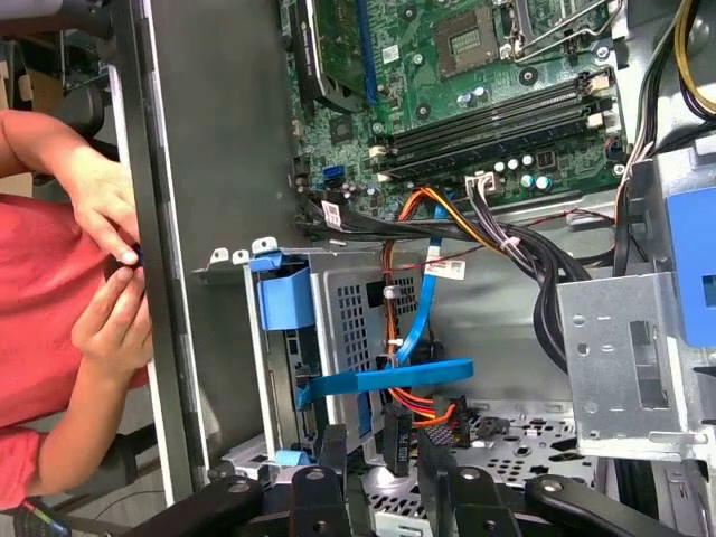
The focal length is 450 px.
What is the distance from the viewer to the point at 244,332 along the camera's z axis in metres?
0.310

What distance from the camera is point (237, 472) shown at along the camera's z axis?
0.246m

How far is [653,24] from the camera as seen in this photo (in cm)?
26.1

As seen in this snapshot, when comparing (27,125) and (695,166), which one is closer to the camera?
(695,166)

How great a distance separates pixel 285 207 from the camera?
1.201 feet

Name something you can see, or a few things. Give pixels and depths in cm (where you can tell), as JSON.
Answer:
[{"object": "blue data cable", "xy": [386, 376]}, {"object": "black connector", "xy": [397, 431], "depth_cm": 17.1}]

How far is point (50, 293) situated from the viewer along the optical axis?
0.633 meters

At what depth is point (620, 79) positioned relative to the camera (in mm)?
271

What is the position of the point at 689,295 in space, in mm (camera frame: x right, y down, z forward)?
(99, 7, 130)

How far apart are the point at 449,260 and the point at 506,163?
7.8cm

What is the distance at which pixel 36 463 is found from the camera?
0.609 metres

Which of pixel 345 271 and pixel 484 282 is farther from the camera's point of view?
pixel 484 282

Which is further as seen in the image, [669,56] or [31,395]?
[31,395]

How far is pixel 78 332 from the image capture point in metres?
0.480

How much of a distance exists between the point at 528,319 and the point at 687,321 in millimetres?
189

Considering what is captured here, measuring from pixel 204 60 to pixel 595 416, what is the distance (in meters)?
0.302

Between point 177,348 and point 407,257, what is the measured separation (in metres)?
0.170

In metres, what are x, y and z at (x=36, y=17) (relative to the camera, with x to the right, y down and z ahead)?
(-0.344, -0.276, 0.474)
